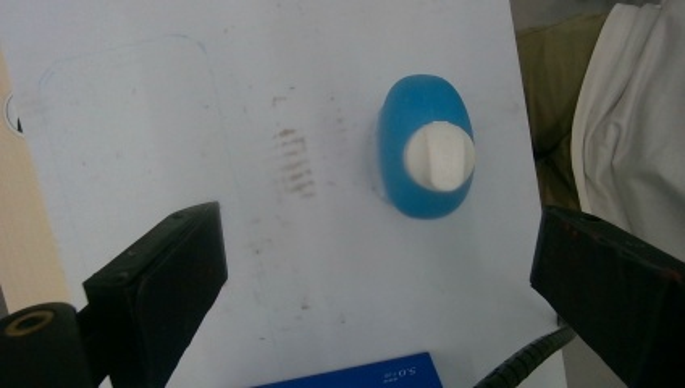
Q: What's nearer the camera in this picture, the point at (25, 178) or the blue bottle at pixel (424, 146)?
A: blue bottle at pixel (424, 146)
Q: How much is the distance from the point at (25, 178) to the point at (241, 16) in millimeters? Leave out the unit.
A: 302
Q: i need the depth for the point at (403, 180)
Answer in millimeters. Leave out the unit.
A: 180
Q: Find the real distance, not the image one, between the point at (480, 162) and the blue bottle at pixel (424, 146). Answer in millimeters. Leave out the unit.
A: 224
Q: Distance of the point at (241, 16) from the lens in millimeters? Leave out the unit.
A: 348
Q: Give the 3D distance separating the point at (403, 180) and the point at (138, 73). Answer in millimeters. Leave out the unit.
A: 310
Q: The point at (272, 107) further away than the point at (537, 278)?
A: Yes
